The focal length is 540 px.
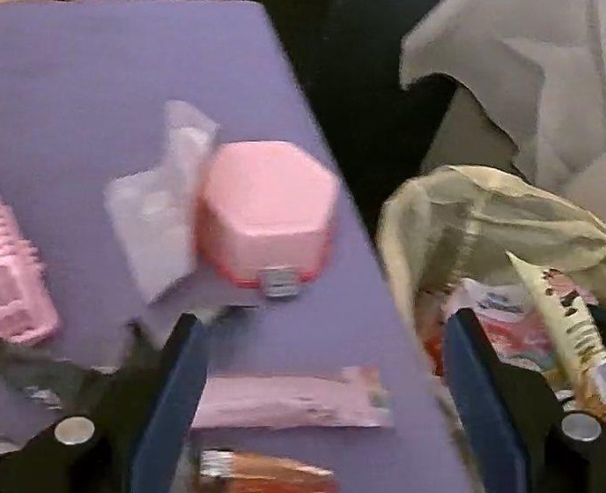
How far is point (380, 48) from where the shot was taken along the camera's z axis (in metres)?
0.52

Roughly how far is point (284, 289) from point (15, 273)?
4.44 inches

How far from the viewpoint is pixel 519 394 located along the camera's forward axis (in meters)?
0.09

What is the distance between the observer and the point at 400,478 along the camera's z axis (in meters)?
0.20

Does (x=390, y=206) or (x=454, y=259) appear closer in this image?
(x=390, y=206)

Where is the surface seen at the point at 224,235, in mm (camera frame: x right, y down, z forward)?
(-33, -5, 226)

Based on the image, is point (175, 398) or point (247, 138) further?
point (247, 138)

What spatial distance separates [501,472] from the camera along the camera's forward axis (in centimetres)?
8.0

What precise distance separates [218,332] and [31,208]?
113mm

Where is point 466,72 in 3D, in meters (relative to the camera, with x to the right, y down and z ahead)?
(0.173, -0.182, 0.533)

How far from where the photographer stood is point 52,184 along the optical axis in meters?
0.26

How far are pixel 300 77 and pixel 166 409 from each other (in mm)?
529

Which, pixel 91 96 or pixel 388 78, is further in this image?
pixel 388 78

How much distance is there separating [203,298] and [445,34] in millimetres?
415

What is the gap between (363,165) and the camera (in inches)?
25.62

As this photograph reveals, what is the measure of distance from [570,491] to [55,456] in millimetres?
77

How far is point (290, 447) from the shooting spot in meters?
0.20

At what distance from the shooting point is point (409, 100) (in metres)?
0.58

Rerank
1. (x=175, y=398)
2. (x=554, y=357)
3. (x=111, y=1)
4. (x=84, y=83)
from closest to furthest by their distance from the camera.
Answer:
(x=175, y=398) < (x=554, y=357) < (x=84, y=83) < (x=111, y=1)

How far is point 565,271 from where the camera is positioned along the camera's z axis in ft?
1.21

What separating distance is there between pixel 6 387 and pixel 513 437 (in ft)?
0.61

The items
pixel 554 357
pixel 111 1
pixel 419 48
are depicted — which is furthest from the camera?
pixel 419 48

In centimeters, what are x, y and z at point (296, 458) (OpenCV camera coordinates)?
(-0.3, 8.0, 19.4)
